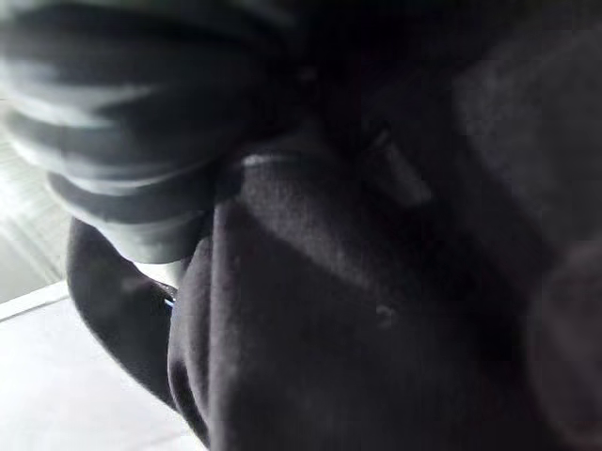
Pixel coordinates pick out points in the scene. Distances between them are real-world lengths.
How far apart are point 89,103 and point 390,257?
0.205ft

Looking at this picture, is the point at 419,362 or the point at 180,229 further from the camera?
the point at 180,229

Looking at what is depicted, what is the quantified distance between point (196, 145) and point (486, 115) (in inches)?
3.12

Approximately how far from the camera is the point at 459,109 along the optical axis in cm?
7.4

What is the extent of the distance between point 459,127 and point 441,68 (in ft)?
0.050

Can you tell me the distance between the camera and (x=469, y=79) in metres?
0.074

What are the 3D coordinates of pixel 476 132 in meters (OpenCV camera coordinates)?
(0.046, -0.026, 0.072)

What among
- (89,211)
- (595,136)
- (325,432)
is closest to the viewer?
(325,432)

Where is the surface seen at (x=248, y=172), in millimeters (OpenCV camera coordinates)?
(-10, -15, 65)

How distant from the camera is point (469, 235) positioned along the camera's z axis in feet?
0.238

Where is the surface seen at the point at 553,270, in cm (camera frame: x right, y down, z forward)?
(9.9, 1.3, 10.7)

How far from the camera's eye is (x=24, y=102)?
0.053 m

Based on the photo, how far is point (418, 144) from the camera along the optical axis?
0.073 m

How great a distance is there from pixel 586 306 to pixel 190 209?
0.457 feet

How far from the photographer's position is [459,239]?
2.85 inches

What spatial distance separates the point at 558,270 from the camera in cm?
10.6

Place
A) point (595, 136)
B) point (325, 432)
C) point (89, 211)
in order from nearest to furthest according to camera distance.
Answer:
1. point (325, 432)
2. point (89, 211)
3. point (595, 136)

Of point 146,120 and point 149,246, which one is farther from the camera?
point 149,246

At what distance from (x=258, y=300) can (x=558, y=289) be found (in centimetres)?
11.9

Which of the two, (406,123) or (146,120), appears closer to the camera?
(146,120)

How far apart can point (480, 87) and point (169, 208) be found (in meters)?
0.086

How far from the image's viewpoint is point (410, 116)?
72 mm

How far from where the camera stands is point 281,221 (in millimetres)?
61
